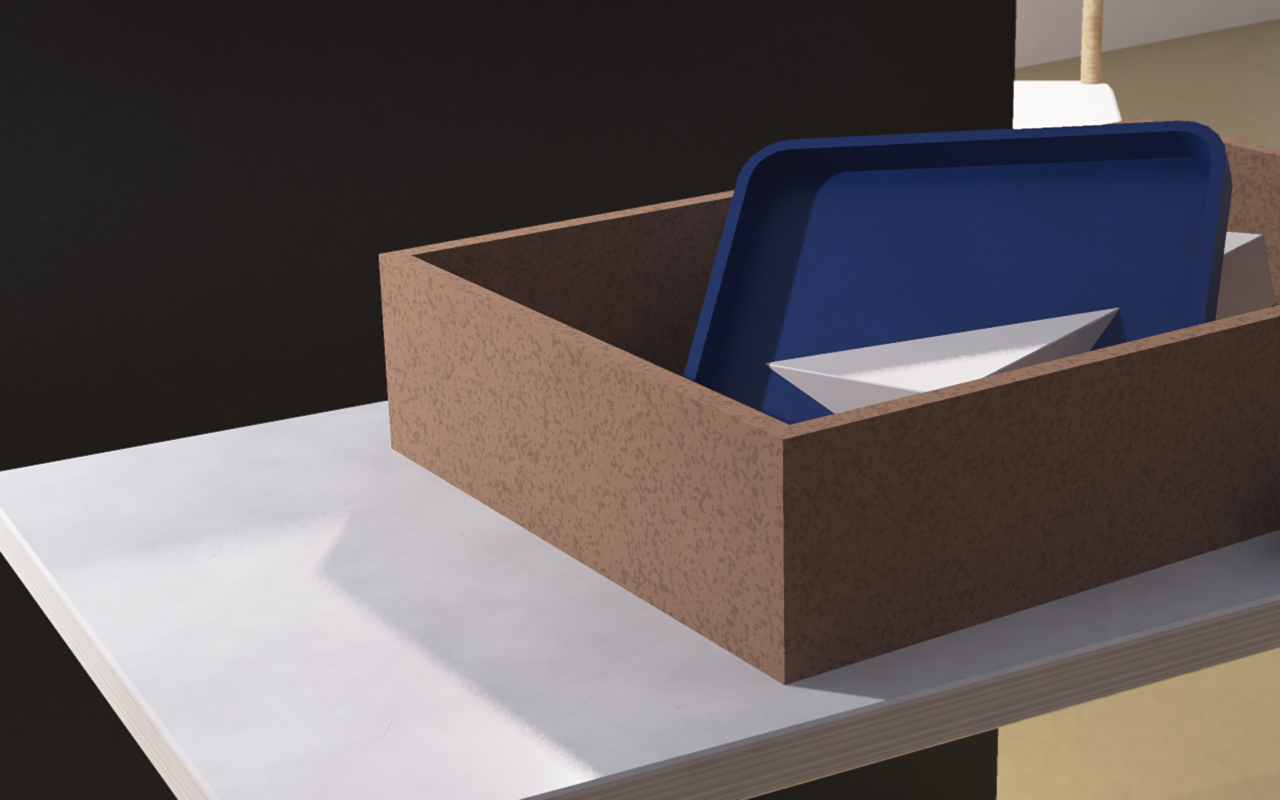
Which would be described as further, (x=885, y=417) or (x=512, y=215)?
(x=512, y=215)

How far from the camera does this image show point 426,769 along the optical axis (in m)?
1.000

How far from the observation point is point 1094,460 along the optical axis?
1.142 meters

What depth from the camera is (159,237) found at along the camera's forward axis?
5.394ft

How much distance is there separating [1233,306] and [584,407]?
0.413 metres

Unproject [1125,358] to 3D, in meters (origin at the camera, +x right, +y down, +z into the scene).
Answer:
(0.237, -0.020, 1.135)

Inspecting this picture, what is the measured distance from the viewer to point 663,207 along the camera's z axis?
1441mm

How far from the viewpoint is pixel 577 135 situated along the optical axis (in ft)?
5.830

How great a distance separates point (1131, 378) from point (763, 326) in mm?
291

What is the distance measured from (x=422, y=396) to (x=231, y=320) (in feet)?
1.282

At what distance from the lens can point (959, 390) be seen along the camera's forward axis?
42.87 inches

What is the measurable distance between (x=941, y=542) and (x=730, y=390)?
0.922 ft

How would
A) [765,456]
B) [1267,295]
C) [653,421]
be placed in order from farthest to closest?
[1267,295], [653,421], [765,456]

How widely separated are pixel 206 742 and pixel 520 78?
819mm

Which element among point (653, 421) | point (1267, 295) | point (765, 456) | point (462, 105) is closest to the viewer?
point (765, 456)

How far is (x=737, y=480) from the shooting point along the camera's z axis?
106.9 cm

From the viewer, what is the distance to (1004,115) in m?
1.961

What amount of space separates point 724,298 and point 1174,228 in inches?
10.36

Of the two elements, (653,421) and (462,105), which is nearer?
(653,421)

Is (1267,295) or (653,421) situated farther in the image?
(1267,295)

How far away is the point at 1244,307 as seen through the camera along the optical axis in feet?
4.440

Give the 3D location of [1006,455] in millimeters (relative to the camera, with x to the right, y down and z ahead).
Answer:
(175, 26, 1108)

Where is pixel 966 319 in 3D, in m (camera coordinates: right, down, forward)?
(0.186, -0.046, 1.327)
